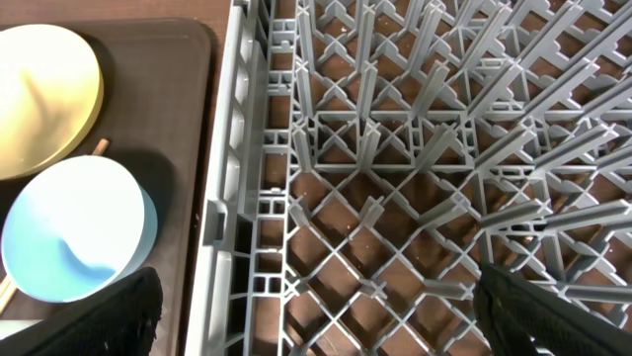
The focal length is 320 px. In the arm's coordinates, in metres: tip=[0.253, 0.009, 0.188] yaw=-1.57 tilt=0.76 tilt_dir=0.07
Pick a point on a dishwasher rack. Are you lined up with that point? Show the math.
Dishwasher rack: pixel (416, 178)
Spot straight below the gripper: (328, 290)
Gap right in the picture ≈ 0.083 m
Gap up in the picture ≈ 0.100 m
Picture right, in the arm's axes = (cos(yaw), sin(yaw)) = (cos(-1.57), sin(-1.57)) = (0.001, -1.000)
Picture up, in the arm's axes = (-sin(yaw), cos(yaw)) = (1.000, 0.001)
Move = gap right × picture right + gap up × picture up = 0.083 × (0.001, -1.000) + 0.100 × (1.000, 0.001) = (0.100, -0.083) m
Goal = tip + move = (0.253, 0.009) + (0.100, -0.083) = (0.353, -0.074) m
Distance to move = √(0.100² + (-0.083)²) = 0.130 m
Lined up (within 0.02 m)? 0.130 ≥ 0.02, so no
